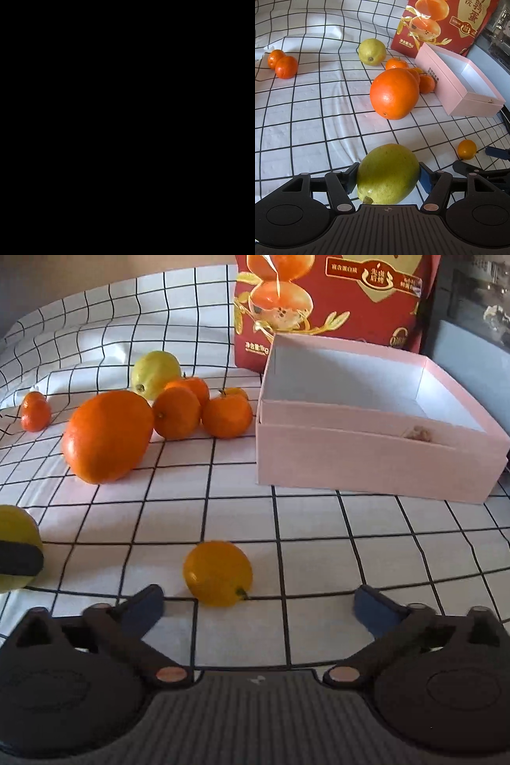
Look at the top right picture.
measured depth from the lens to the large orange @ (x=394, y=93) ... 17.8 cm.
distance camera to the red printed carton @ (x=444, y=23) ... 29.0 cm.
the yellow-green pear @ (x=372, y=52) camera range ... 25.9 cm.
